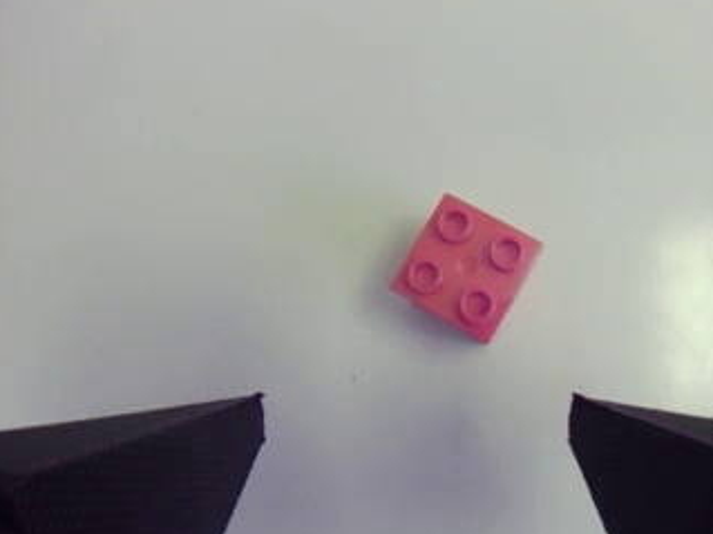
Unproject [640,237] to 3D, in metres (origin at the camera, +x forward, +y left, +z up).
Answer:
(0.159, -0.099, 0.011)

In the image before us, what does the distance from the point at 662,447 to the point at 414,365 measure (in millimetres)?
109

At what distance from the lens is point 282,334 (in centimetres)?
18.8

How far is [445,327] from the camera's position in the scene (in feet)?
0.57

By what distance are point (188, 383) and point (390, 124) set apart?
0.13 metres

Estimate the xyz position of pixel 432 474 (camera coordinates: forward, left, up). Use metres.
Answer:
(0.166, -0.025, -0.073)

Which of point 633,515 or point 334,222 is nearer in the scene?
point 633,515

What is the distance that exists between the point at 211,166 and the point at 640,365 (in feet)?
0.60

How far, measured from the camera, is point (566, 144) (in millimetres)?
170

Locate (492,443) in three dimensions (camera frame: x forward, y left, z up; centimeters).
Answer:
(16.2, -4.6, -6.1)

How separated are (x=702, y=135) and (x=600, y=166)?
0.05 m

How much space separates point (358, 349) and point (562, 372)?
0.07 meters

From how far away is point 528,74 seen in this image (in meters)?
0.18

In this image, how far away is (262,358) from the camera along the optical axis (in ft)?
0.62

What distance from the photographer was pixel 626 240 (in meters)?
0.16

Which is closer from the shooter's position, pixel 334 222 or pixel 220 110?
pixel 334 222

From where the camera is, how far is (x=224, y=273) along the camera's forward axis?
19.8cm

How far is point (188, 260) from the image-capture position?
203 mm

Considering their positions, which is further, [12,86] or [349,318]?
[12,86]

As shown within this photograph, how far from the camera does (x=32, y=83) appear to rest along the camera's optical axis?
0.846 feet

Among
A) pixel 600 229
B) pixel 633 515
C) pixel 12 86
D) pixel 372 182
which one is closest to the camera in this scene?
pixel 633 515

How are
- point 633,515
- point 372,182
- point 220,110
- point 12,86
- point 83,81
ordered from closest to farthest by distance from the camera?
1. point 633,515
2. point 372,182
3. point 220,110
4. point 83,81
5. point 12,86

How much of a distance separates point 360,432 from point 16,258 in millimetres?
210
